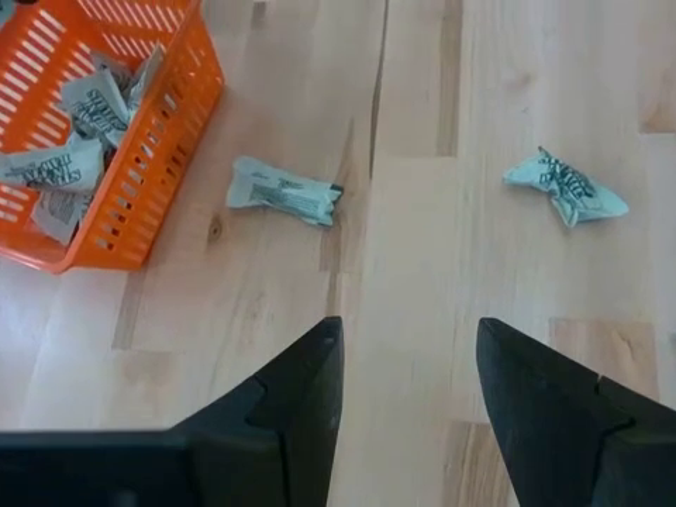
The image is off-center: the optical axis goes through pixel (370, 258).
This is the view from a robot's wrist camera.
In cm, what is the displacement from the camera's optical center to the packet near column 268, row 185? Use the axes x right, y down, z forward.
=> [-5.3, -3.8, 23.9]
